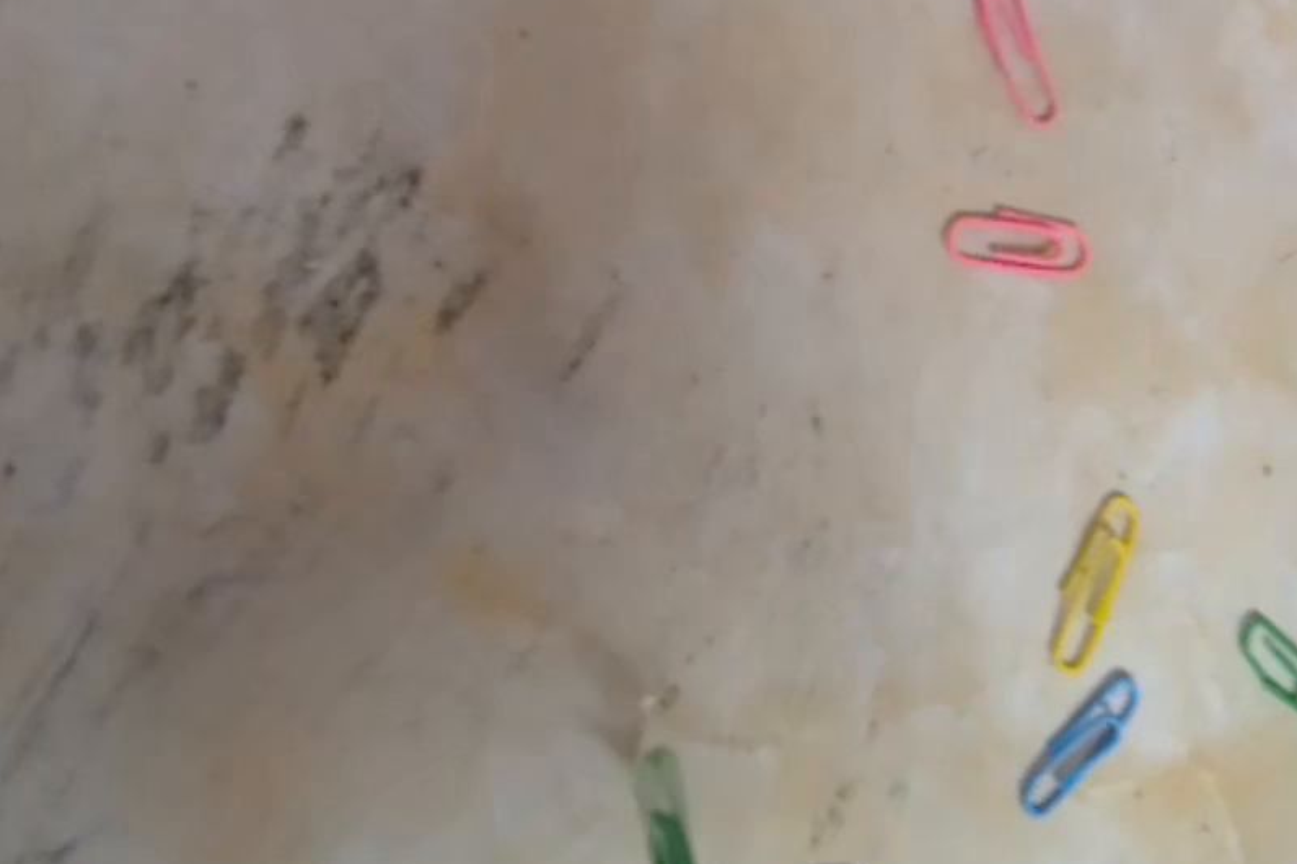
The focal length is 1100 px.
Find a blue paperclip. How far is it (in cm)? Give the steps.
Position in the image: (1087, 737)
Edge pixels: (1025, 808), (1134, 682)
Size in pixels = sqrt((1134 - 1025)^2 + (808 - 682)^2) = 167 px
Real size: about 2.7 cm
Depth = focal length * real size / size in pixels = 1100 * 2.7 / 167 = 17.8 cm
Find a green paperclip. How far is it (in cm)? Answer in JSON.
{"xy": [663, 804], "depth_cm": 14.2}
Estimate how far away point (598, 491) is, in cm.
13.9
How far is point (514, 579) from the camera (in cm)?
13.4
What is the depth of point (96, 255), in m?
0.116
